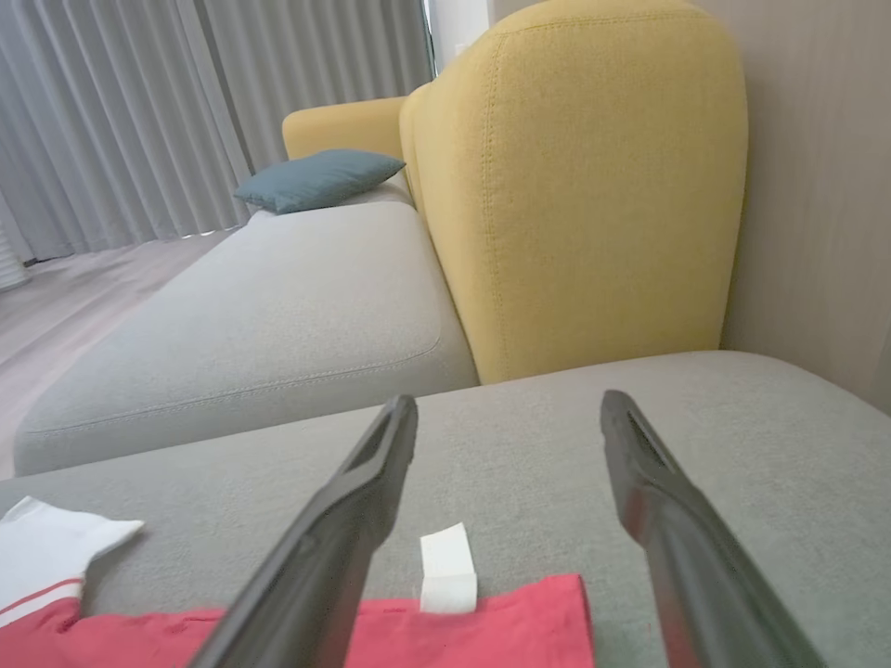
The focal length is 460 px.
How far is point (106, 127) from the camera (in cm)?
288.2
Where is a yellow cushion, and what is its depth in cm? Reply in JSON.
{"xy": [574, 128], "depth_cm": 41.5}
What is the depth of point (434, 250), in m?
1.035
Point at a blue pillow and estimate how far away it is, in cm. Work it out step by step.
Pixel: (302, 184)
Opposite edges: (246, 202), (395, 159)
Size in the image = √((395 - 246)² + (202 - 159)²) = 155 px
Actual size ≈ 52.9 cm
Depth = focal length · actual size / size in the image = 460 · 52.9 / 155 = 157.0 cm
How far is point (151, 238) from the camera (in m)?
3.242
